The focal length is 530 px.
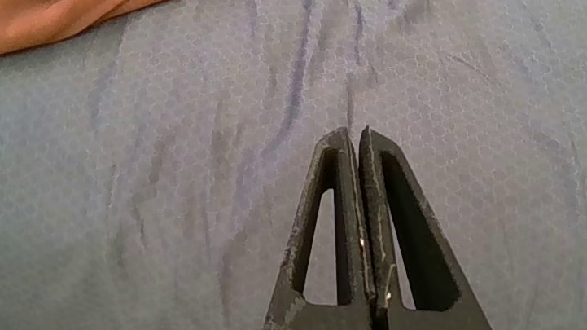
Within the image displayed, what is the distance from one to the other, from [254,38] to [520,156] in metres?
0.168

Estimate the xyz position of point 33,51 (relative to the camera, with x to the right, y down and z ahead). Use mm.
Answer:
(-162, -71, 332)

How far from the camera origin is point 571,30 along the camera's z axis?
30.1 cm

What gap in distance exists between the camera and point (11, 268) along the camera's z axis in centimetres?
27.9

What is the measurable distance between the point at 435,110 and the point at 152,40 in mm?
176

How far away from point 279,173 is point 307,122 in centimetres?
3.3

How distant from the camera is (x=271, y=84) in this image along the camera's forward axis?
0.303m

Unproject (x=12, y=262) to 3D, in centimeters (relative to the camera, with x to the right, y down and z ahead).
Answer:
(-14.7, 5.1, 27.8)

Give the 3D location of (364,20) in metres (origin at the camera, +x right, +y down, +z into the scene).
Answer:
(0.044, -0.088, 0.319)

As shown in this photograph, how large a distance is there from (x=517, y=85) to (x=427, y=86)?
4.9 cm

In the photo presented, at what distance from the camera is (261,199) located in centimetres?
26.9

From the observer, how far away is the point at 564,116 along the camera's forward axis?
272mm

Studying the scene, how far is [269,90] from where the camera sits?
30.1cm

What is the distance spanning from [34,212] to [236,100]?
0.403 ft

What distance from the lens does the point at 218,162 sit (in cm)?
28.2

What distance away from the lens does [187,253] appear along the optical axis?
26.5cm

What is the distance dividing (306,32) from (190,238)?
0.143m

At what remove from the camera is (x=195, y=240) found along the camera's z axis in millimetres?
265
